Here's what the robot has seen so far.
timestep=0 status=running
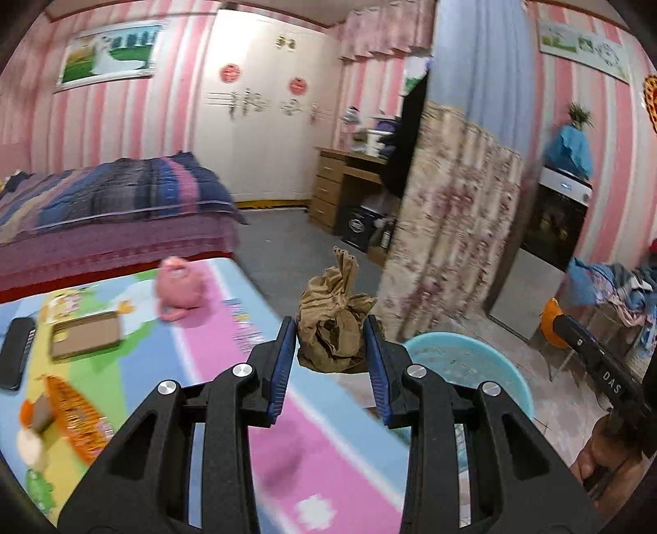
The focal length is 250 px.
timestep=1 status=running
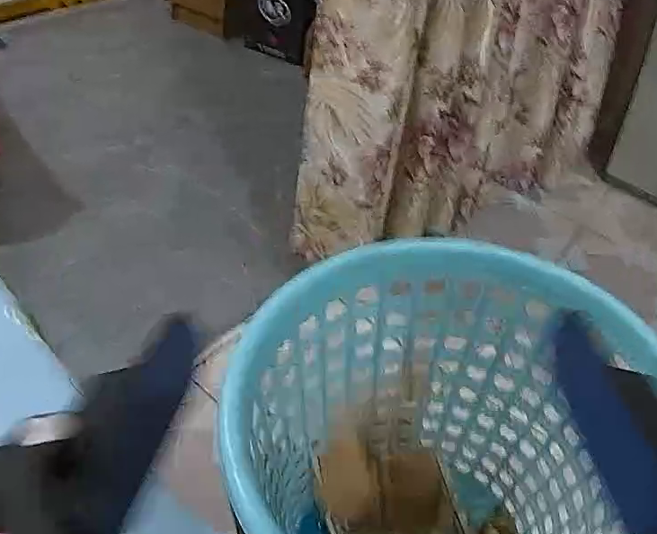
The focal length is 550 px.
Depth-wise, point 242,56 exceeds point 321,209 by 97 cm.
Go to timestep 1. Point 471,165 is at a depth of 101 cm.
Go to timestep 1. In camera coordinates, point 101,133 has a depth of 138 cm.
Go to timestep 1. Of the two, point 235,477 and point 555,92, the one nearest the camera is point 235,477.
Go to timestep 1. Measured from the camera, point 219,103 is 157 cm away.
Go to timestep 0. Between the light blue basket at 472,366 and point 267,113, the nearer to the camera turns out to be the light blue basket at 472,366.
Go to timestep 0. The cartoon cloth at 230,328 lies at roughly 35 cm from the camera.
